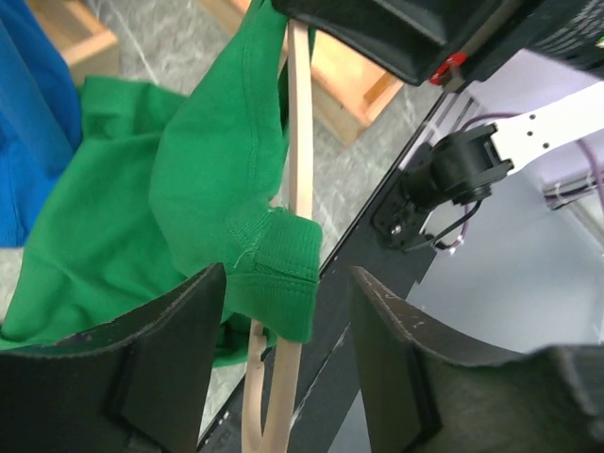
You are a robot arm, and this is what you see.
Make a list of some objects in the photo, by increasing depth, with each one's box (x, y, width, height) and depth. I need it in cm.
- blue cloth: [0, 0, 81, 247]; 28.4 cm
- wooden box: [27, 0, 92, 85]; 35.7 cm

